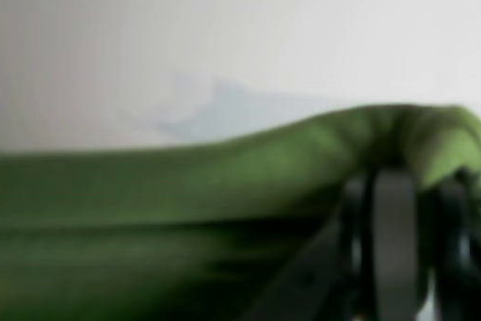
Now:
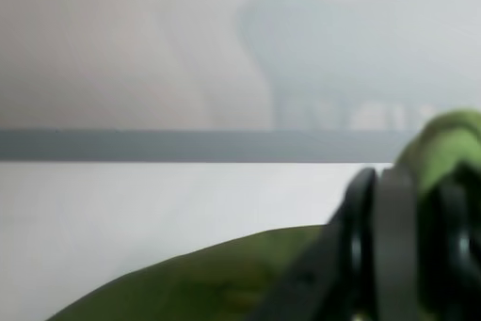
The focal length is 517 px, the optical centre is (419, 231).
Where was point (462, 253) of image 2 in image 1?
on the gripper
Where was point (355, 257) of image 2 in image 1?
on the gripper
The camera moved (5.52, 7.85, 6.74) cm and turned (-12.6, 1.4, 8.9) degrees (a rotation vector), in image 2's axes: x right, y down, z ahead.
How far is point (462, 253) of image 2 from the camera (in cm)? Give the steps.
In image 1: it moves with the camera, so can't triangulate
Estimated depth ~ 9.3 cm
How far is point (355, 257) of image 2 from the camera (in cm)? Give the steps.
In image 1: it moves with the camera, so can't triangulate
Estimated depth ~ 9.6 cm
